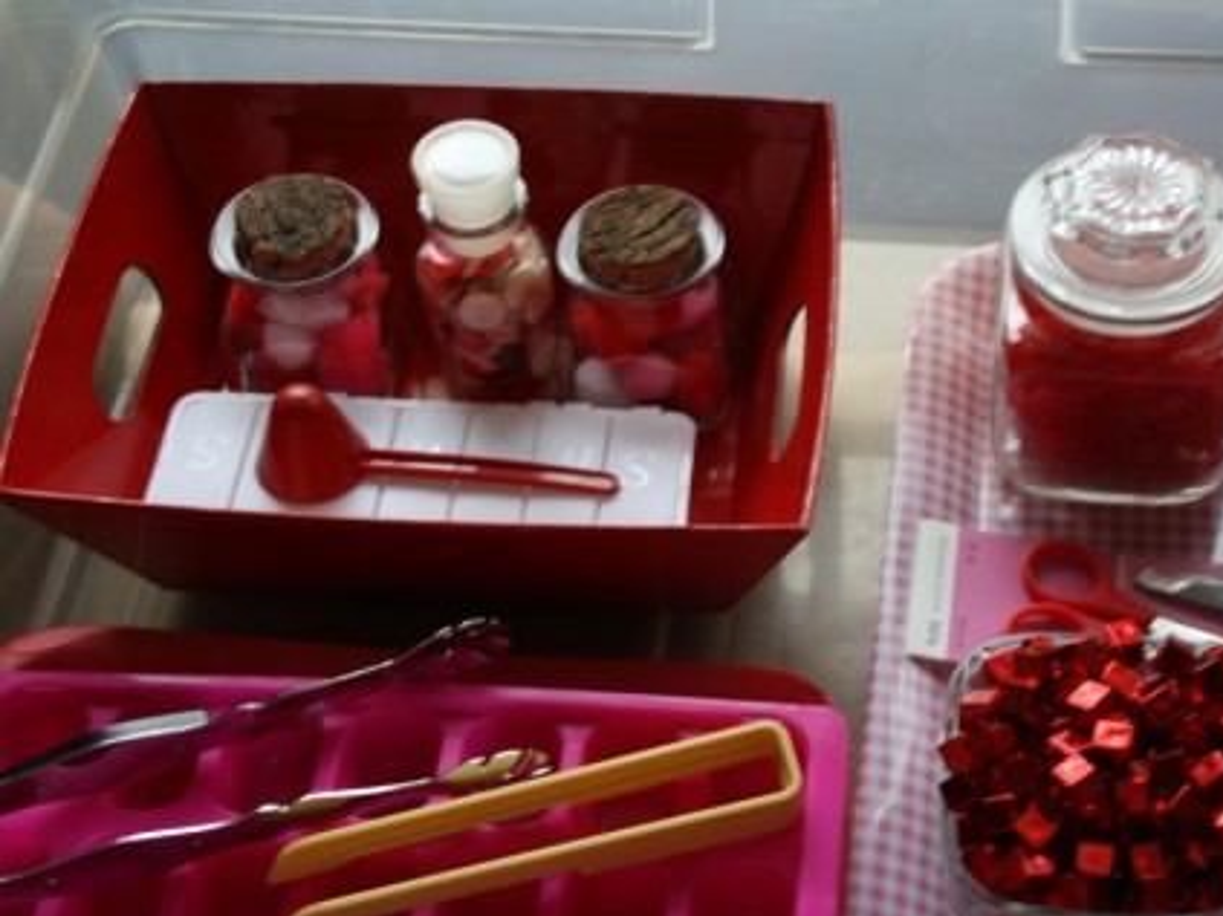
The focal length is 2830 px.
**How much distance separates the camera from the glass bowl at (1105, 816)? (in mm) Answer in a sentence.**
Its depth is about 734 mm.

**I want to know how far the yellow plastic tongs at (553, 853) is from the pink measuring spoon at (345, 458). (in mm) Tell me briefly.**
Approximately 155 mm.

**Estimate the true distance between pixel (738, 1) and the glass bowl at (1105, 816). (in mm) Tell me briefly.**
About 360 mm, straight-line.

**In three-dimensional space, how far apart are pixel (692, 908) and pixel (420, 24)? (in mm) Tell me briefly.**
Just about 347 mm.

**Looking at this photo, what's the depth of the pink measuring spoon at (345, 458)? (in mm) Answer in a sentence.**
I'd estimate 841 mm.

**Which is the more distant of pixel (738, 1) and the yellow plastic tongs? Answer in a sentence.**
Pixel (738, 1) sits farther back.

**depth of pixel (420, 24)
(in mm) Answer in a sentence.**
It's about 967 mm away.

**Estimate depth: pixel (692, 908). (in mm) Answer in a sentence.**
It's roughly 785 mm from the lens.

